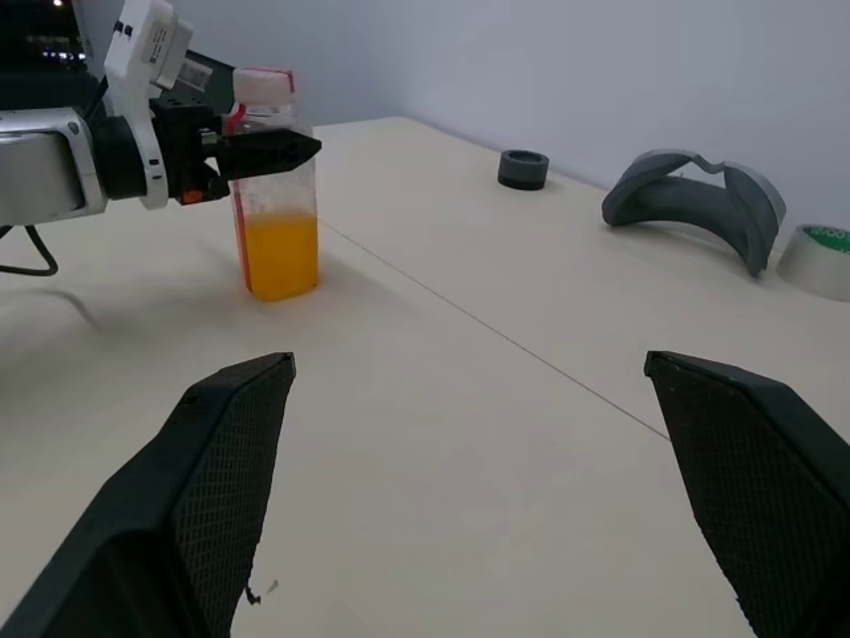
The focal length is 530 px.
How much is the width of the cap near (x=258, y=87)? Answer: Maybe 2.0 centimetres.
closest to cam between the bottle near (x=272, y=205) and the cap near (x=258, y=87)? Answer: The cap sits closer.
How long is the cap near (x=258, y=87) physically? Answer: About 3.5 centimetres.
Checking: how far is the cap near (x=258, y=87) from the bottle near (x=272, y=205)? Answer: Roughly 7.9 centimetres in a straight line.
